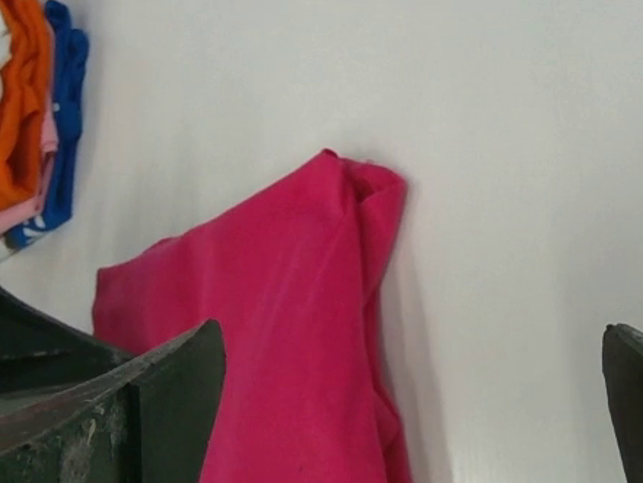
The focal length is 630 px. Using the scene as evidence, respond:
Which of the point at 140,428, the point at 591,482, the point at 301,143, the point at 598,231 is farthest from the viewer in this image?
the point at 301,143

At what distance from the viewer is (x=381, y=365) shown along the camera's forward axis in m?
0.311

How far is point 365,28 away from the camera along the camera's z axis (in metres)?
0.386

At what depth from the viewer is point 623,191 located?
0.809ft

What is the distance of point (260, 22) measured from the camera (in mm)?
465

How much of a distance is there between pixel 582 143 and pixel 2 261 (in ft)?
1.891

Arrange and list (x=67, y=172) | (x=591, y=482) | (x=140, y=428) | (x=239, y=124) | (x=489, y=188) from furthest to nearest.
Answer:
(x=67, y=172) > (x=239, y=124) > (x=489, y=188) > (x=591, y=482) > (x=140, y=428)

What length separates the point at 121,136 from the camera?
22.21 inches

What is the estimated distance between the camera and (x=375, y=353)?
312 millimetres

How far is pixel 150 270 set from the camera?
1.421ft

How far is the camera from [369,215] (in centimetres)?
32.1

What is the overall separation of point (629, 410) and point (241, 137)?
0.359 meters

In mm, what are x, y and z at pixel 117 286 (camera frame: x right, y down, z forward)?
(-135, 31, 455)

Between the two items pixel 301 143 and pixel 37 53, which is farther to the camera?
pixel 37 53

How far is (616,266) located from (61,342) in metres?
0.293

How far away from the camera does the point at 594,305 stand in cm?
24.3

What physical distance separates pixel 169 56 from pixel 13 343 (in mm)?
277

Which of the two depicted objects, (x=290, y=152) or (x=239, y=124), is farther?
(x=239, y=124)

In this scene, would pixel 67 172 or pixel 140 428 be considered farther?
pixel 67 172

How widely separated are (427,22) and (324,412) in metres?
0.217

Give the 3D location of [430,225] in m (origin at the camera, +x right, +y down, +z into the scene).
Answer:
(0.055, -0.008, 0.313)

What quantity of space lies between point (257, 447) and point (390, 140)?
0.569ft

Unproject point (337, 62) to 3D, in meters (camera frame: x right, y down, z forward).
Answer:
(0.011, -0.111, 0.396)
